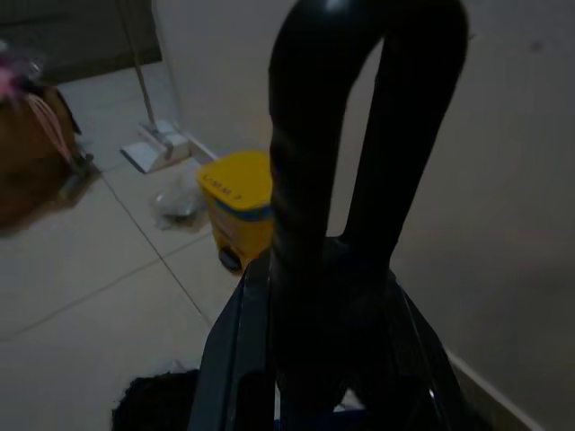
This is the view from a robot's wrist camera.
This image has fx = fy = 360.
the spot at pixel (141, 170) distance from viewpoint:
127.7 cm
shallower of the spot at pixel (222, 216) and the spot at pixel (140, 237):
the spot at pixel (222, 216)
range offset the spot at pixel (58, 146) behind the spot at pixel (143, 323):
21.1 cm
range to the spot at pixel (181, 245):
104.6 cm
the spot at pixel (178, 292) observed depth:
93.2 cm
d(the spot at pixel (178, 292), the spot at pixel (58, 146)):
59.5 cm
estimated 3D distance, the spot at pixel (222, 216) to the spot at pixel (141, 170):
57.4 cm
